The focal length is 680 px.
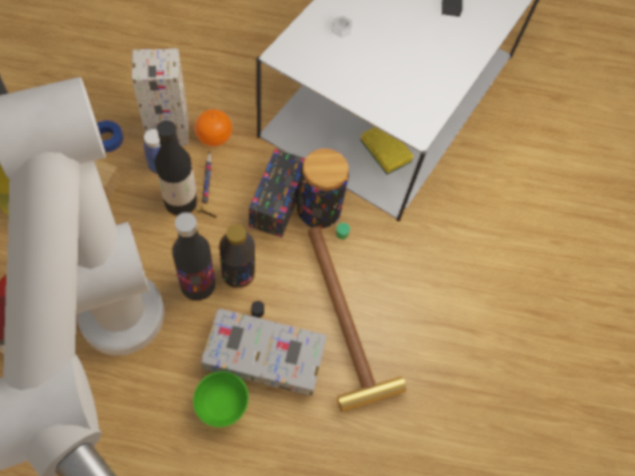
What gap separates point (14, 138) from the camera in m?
0.78

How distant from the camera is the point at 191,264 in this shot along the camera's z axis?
1.05 metres

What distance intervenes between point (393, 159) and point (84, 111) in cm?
65.3

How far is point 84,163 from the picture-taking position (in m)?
0.85

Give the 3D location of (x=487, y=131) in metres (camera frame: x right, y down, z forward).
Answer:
(0.346, -0.217, 1.384)

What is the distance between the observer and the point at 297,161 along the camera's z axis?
1.23 m

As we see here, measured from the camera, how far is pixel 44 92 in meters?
0.80

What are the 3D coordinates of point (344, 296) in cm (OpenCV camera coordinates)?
(4.6, 9.9, 117.7)

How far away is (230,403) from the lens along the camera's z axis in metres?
1.10

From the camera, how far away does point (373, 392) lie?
1100 mm

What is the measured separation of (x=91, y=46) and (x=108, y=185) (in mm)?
365

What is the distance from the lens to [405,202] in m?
1.21

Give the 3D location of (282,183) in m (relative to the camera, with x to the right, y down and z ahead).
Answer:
(-0.061, -0.096, 1.209)

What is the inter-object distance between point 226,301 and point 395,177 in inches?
15.81

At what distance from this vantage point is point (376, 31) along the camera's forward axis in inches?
46.46

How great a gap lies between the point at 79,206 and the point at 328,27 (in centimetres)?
55.1

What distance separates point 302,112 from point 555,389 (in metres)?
0.69
